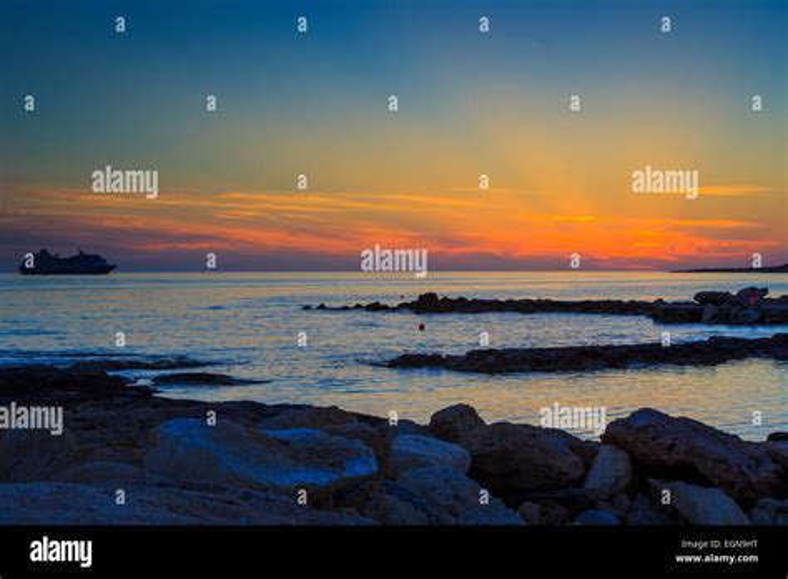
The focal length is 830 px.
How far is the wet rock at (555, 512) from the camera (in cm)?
975.8
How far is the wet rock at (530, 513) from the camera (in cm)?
960.9
